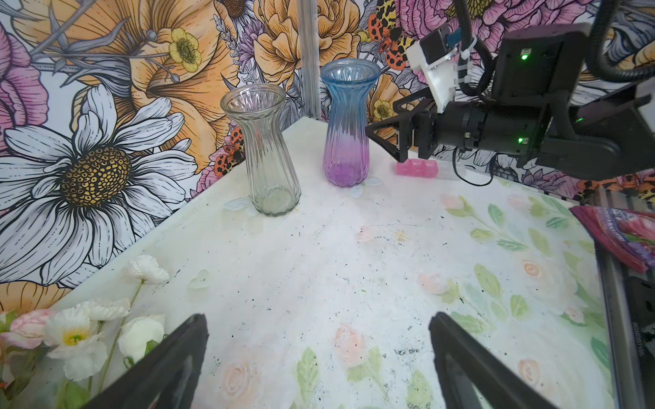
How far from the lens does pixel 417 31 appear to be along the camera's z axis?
19.95 inches

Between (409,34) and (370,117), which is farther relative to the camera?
(370,117)

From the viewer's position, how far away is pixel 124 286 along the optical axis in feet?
1.271

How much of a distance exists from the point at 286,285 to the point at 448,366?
0.316 meters

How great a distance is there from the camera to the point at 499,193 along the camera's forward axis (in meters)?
0.483

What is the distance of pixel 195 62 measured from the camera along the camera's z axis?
17.45 inches

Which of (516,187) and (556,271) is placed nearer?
(556,271)

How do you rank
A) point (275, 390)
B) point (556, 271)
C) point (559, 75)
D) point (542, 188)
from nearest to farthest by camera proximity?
point (559, 75), point (275, 390), point (556, 271), point (542, 188)

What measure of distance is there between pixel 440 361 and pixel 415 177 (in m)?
0.481

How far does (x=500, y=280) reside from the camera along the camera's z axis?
1.188 ft

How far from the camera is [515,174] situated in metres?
0.559

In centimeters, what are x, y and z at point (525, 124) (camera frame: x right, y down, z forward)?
(23.0, -7.5, 25.5)

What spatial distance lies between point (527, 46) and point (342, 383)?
0.399 metres

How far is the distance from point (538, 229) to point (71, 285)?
0.844 metres

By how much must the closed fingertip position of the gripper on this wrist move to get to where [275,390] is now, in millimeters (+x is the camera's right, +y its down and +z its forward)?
(-53, 174, 192)

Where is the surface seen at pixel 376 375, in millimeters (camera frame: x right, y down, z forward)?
(73, 212, 291)

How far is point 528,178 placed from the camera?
548mm

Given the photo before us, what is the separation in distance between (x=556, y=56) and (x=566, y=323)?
1.080 ft

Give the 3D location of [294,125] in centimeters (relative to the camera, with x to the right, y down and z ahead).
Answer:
(-7.5, -20.4, 70.6)

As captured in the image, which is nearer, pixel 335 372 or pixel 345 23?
pixel 335 372

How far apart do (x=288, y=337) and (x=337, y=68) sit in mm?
413

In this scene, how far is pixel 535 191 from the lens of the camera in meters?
0.485

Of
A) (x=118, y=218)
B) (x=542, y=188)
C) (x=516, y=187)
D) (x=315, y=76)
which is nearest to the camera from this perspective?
(x=118, y=218)

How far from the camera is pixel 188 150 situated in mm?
493

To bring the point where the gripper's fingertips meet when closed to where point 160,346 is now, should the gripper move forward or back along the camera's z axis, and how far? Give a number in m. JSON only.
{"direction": "back", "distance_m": 0.019}

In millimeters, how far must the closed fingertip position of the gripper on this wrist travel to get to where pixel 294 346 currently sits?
266

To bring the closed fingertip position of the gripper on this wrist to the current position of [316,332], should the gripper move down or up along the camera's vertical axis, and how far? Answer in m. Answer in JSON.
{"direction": "down", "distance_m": 0.129}
